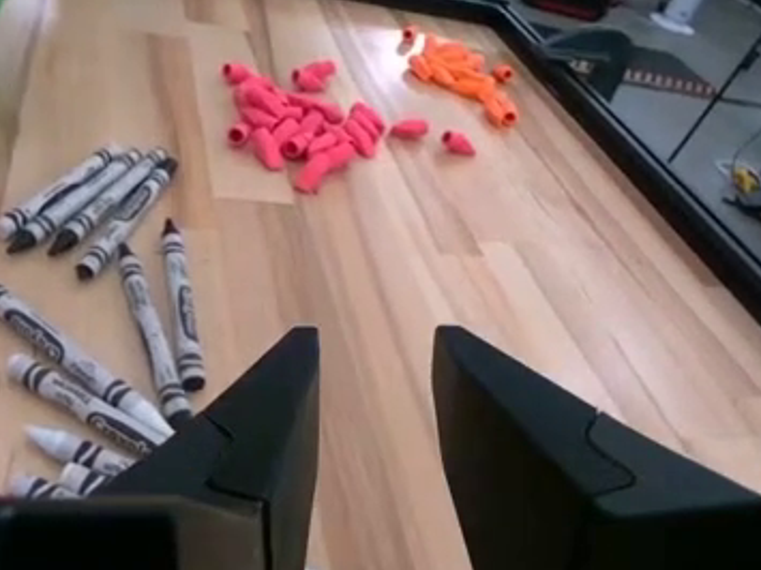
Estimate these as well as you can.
### Which side edge of the image is the grey crayon located at <118, 230> not close to, left or right?
(A) left
(B) right
(B)

### To push the grey crayon located at <118, 230> off the farther of the photo's left and right edges, which side of it do I poke, right or left?
(A) right
(B) left
(B)

### Suppose the silvery crayon located at <189, 365> gets nudged to the right in the picture; would it end up more centred?
(A) no
(B) yes
(B)

